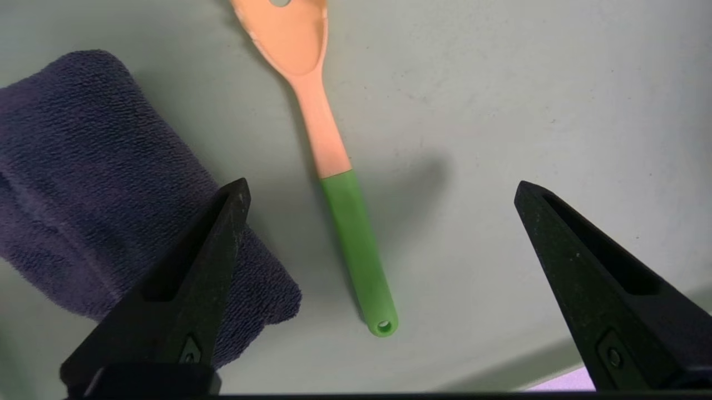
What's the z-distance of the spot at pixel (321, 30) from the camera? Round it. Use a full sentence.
In this image, the depth of the spot at pixel (321, 30) is roughly 14 centimeters.
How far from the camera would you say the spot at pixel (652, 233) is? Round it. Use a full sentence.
In camera coordinates, the spot at pixel (652, 233) has a depth of 17 centimeters.
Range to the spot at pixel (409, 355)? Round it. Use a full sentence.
The z-distance from the camera to the spot at pixel (409, 355) is 17 centimeters.
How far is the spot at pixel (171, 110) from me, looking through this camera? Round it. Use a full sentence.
The distance between the lens and the spot at pixel (171, 110) is 15 centimeters.
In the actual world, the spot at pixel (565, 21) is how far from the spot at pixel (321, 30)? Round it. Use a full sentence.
The direct distance between the spot at pixel (565, 21) and the spot at pixel (321, 30) works out to 11 centimeters.
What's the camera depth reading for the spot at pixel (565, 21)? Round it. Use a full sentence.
Measured from the camera, the spot at pixel (565, 21) is 16 centimeters away.
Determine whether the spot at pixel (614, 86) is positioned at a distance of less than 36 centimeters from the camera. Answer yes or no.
Yes
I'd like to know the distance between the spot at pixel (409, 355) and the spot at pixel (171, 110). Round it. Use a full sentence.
The segment joining the spot at pixel (409, 355) and the spot at pixel (171, 110) has a length of 15 centimeters.
